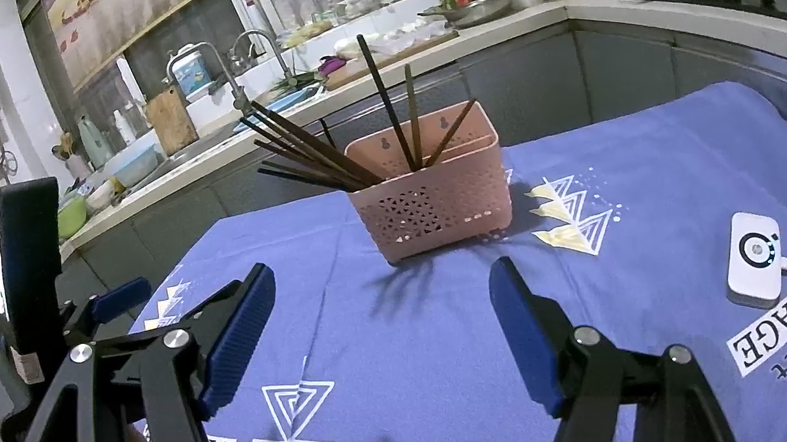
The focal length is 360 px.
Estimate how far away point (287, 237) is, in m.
0.540
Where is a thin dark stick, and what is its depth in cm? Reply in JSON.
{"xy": [386, 100], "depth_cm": 27.8}
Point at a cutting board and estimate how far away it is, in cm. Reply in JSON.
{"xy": [168, 117], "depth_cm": 127.4}
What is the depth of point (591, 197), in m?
0.345
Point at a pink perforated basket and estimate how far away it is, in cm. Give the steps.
Pixel: (454, 200)
Edge pixels: (354, 207), (501, 161)
Span in the image = sqrt((501 - 354)^2 + (207 - 161)^2) = 154 px
Real span: about 15.2 cm
Depth = focal length * real span / span in the image = 360 * 15.2 / 154 = 35.5 cm
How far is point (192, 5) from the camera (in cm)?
122.4
